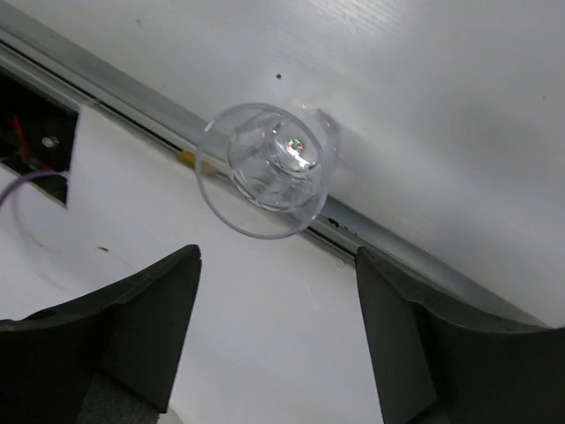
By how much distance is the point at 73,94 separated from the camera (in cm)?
32.3

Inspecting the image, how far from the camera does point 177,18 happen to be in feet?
0.893

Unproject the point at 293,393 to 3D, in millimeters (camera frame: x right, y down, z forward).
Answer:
(4, 208, 390)

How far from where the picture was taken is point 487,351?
4.8 centimetres

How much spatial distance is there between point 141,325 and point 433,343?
7.1cm

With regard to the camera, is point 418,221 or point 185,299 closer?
point 185,299

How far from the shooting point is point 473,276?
0.926 feet

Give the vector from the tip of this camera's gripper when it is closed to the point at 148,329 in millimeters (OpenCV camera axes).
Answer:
(-33, 14, -55)

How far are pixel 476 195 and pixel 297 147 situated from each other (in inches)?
5.57

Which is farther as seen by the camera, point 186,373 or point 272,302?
point 186,373

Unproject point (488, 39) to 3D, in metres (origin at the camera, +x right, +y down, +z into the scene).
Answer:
(0.127, -0.109, 0.219)

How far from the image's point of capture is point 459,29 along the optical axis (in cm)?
22.1

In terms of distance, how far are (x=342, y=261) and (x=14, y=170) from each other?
38.2cm

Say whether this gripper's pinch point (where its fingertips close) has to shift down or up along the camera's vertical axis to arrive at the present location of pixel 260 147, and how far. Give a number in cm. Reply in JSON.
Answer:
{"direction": "up", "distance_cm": 7.1}

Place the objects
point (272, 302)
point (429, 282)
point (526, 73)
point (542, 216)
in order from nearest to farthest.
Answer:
point (526, 73) → point (542, 216) → point (429, 282) → point (272, 302)

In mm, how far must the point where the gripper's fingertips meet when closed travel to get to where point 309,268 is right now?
174

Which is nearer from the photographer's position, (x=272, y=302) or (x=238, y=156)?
(x=238, y=156)

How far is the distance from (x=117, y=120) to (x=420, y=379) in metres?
0.333

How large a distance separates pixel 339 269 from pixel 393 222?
0.065 metres

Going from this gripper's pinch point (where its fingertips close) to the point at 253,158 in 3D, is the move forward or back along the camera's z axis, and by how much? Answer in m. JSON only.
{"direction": "forward", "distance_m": 0.148}

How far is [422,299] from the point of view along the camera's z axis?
0.087m

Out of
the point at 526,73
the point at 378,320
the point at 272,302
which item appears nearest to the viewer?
the point at 378,320

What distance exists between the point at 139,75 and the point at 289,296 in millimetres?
244

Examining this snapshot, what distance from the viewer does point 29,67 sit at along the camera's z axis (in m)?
0.325

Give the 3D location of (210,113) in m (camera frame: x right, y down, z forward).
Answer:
(-0.068, -0.082, 0.296)

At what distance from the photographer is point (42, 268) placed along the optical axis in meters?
0.442

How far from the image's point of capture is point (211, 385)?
430mm
